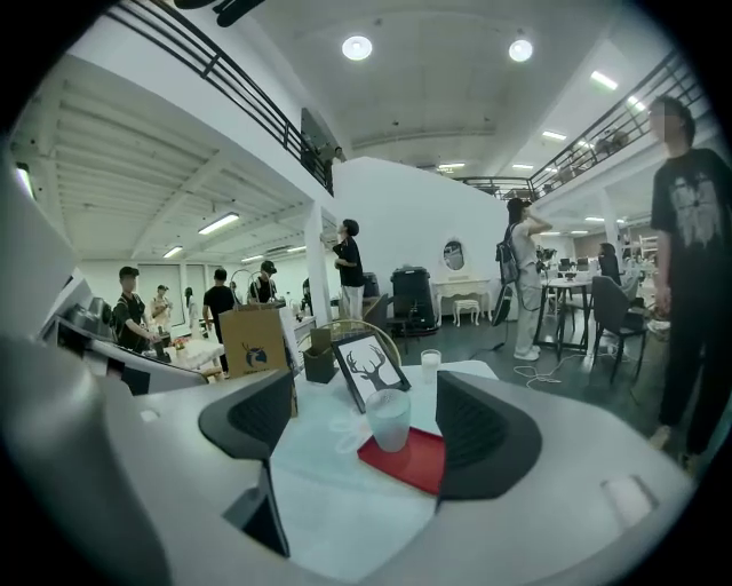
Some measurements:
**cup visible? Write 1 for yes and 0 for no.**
1

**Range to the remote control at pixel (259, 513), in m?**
not in frame

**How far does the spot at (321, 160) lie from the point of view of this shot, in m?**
3.42 m

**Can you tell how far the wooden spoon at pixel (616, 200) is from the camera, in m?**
not in this picture

